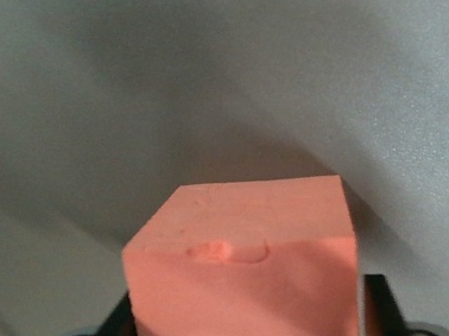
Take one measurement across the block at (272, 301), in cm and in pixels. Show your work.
Physical size ~ 6.0 cm
Edge pixels: (133, 311), (355, 296)
Apparent size = sqrt((355 - 133)**2 + (311 - 296)**2) = 223 px
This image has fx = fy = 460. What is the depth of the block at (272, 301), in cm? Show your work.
Depth = focal length * physical size / apparent size = 460 * 6.0 / 223 = 12.4 cm
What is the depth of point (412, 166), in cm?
17.3
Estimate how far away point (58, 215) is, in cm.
18.4
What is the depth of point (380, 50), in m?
0.166
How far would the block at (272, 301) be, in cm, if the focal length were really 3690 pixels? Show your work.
Depth = focal length * physical size / apparent size = 3690 * 6.0 / 223 = 99.3 cm
